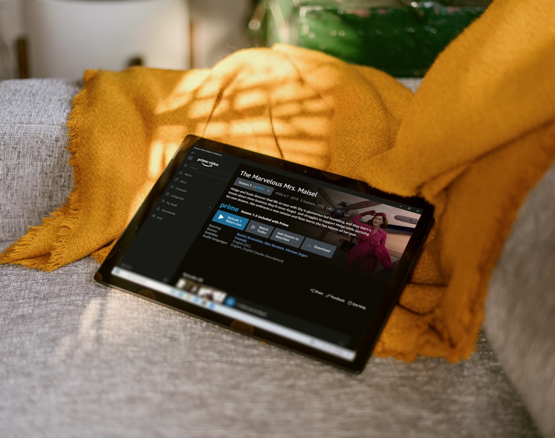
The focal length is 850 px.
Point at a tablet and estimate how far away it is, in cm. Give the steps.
Location: (270, 250)
Endpoints: (128, 225), (408, 272)
Span in pixels = √((408 - 128)² + (272 - 225)²) = 284 px
Real span ≈ 30.5 cm
Distance = focal length × real span / span in pixels = 850 × 30.5 / 284 = 91.3 cm
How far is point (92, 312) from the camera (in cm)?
89.2
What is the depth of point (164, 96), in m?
1.06
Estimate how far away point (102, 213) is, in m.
0.99
